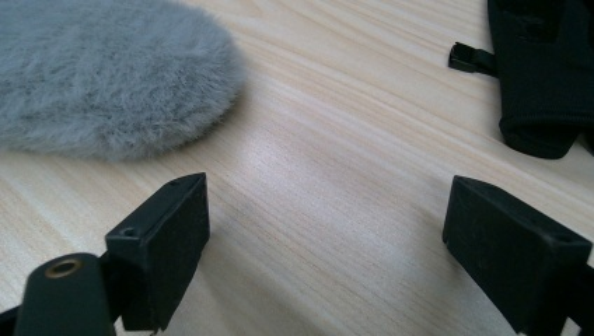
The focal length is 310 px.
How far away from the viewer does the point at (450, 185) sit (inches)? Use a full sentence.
The point at (450, 185) appears at a camera distance of 4.5 in.
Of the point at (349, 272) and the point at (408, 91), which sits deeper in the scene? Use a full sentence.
Of the point at (349, 272) and the point at (408, 91), the more distant from the viewpoint is the point at (408, 91).
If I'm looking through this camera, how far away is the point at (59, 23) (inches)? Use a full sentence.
The point at (59, 23) has a depth from the camera of 4.9 in.
